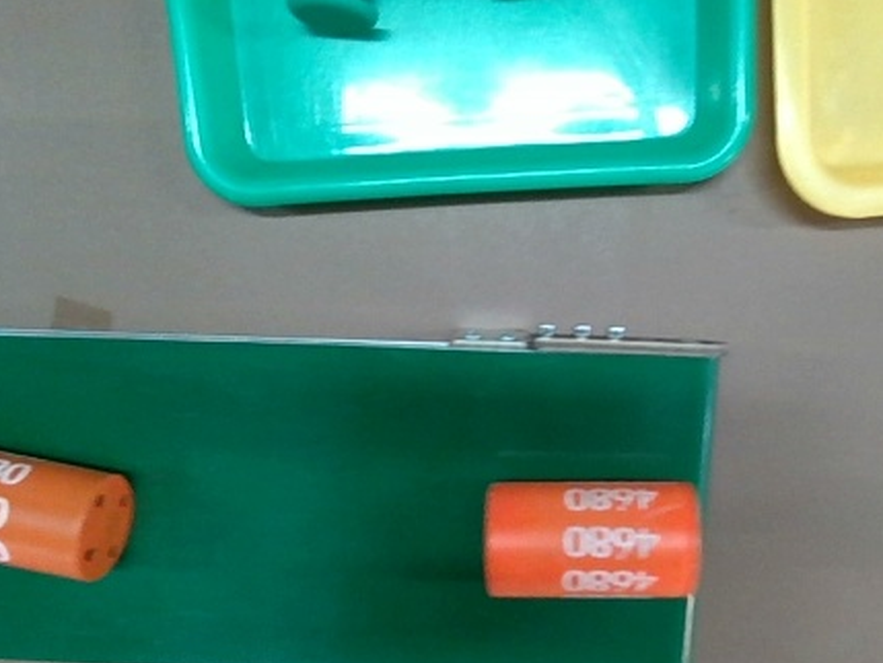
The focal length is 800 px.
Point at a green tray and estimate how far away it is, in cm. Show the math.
Position in the image: (612, 79)
Opposite edges: (178, 77), (754, 77)
Size in the image = 754 - 178 = 576 px
Real size ≈ 25.2 cm
Distance = focal length · real size / size in the image = 800 · 25.2 / 576 = 35.0 cm
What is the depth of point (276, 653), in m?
0.355
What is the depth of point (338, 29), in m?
0.357
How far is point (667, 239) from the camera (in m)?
0.381
